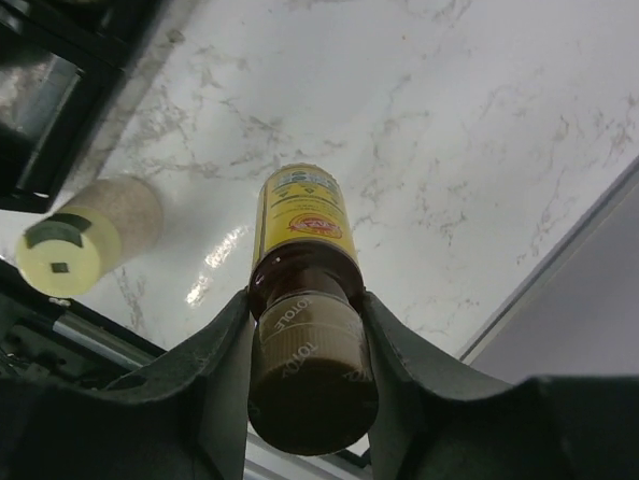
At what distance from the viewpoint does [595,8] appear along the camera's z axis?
319 millimetres

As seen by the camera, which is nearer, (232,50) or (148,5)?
(148,5)

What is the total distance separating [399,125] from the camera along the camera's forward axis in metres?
0.333

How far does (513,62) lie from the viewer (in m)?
0.326

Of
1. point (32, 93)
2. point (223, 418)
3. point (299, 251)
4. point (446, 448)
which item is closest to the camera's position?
point (446, 448)

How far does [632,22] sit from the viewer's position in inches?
12.79

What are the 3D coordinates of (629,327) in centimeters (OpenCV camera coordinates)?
(24.8, 7.0, 33.6)

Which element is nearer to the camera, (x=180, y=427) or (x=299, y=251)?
(x=180, y=427)

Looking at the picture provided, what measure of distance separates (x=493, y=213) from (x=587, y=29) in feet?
0.507

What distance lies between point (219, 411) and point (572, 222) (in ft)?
1.239

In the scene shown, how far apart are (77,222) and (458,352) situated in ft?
1.133

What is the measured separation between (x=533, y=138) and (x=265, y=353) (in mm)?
331

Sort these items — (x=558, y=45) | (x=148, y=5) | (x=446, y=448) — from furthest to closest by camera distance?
(x=558, y=45) → (x=148, y=5) → (x=446, y=448)

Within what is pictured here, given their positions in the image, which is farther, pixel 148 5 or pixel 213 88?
pixel 213 88

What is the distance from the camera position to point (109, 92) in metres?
0.279

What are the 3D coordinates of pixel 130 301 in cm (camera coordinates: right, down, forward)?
(-16.3, 5.3, 35.9)

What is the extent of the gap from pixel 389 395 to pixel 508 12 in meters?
0.328

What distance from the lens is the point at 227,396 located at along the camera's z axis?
92 millimetres

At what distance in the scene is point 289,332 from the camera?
0.317ft

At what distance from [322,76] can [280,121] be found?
0.045 meters

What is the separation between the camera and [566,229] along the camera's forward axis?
0.372m

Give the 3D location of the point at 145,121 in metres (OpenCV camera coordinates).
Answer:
(-0.131, -0.090, 0.315)

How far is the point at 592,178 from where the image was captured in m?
0.361
